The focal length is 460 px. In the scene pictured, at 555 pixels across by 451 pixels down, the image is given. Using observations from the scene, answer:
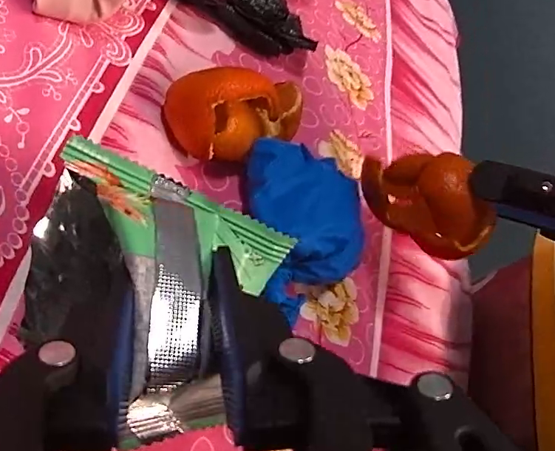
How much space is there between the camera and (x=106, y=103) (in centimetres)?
18.0

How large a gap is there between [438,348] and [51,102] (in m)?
0.269

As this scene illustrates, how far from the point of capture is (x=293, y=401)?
0.262ft

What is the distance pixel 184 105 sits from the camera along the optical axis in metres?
0.184

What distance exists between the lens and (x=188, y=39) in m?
0.233

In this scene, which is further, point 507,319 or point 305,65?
point 507,319

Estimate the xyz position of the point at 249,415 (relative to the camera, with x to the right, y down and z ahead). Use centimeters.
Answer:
(-0.3, 3.3, 7.5)

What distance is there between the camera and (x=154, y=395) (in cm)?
10.1

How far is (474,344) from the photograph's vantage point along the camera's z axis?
33.3cm

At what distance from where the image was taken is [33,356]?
74mm

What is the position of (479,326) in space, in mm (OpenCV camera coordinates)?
(167, 85, 340)

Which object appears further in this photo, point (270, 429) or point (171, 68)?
point (171, 68)

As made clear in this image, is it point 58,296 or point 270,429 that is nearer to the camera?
point 270,429

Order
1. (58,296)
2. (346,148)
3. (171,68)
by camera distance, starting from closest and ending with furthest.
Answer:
(58,296) < (171,68) < (346,148)

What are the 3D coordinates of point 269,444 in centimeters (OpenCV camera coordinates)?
(0.0, 3.9, 7.5)

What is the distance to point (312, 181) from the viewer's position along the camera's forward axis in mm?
208

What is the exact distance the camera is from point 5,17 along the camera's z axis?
0.159 m

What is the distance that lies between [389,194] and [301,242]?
76mm

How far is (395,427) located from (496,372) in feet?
0.916

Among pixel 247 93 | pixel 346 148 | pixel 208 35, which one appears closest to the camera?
pixel 247 93

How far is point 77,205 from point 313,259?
0.107 meters

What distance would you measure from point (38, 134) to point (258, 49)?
0.158m

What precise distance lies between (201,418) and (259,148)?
12.9 centimetres
